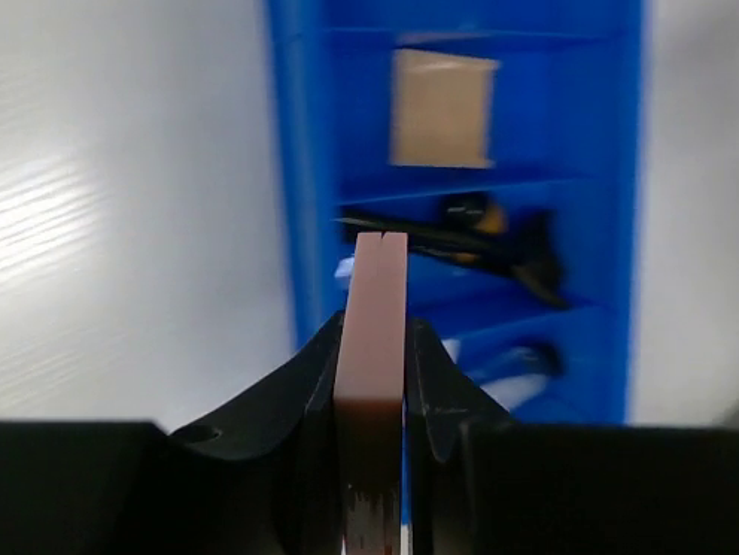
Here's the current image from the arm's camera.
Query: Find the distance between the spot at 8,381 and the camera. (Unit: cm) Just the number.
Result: 30.6
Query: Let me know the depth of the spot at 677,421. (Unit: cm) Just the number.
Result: 51.7
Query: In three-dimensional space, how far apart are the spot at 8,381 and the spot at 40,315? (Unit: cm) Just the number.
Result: 3.7
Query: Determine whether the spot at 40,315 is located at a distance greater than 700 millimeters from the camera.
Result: no
